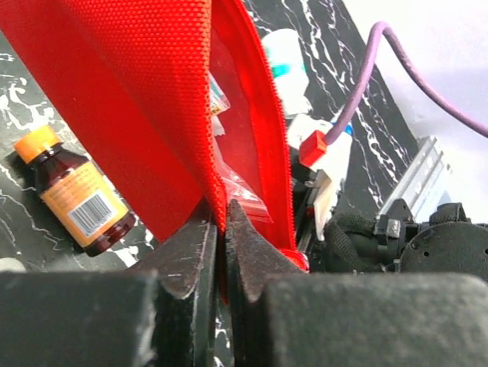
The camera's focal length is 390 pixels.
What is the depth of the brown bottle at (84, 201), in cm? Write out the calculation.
Actual size ~ 9.7 cm
Edges: (30, 133), (115, 241)
Size in pixels = sqrt((115 - 30)**2 + (241 - 133)**2) = 137 px
Distance from the camera = focal length * actual size / size in pixels = 390 * 9.7 / 137 = 27.6 cm
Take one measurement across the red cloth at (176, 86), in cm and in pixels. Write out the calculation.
Actual size ~ 8.2 cm
Edges: (70, 127), (263, 54)
Size in pixels = sqrt((263 - 70)**2 + (127 - 54)**2) = 206 px
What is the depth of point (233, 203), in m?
0.14
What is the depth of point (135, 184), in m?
0.15
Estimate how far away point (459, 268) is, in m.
0.19
